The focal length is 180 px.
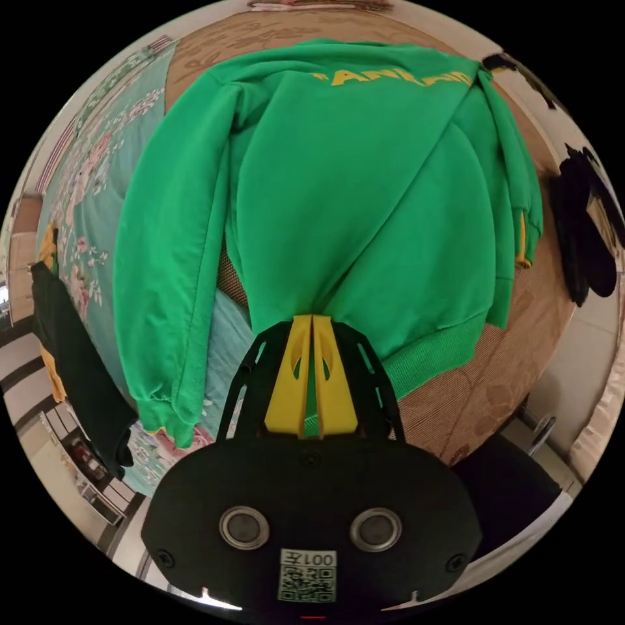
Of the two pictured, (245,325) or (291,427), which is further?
(245,325)

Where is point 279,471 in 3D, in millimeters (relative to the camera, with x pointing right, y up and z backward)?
(-11, -46, -42)

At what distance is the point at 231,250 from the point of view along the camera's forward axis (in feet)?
0.482

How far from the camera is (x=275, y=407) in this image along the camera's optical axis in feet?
0.220

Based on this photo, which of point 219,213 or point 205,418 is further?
point 205,418

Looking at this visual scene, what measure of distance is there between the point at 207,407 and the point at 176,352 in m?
0.080

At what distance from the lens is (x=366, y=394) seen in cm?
7.3

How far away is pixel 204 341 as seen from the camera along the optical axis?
164 mm

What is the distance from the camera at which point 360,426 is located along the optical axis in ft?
0.204

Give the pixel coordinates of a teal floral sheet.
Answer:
(91, 215)

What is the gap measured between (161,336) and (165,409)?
11.0cm

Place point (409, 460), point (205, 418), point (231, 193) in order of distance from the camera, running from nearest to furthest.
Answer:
point (409, 460) → point (231, 193) → point (205, 418)

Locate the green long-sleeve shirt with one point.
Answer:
[351, 195]

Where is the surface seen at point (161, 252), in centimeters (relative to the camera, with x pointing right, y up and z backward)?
(-17.0, 7.1, -14.9)

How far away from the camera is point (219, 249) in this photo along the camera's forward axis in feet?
0.486

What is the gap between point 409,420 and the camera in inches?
6.70

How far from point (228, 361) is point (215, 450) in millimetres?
143

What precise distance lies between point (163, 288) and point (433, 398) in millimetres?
322

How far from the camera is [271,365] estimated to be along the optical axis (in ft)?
0.277
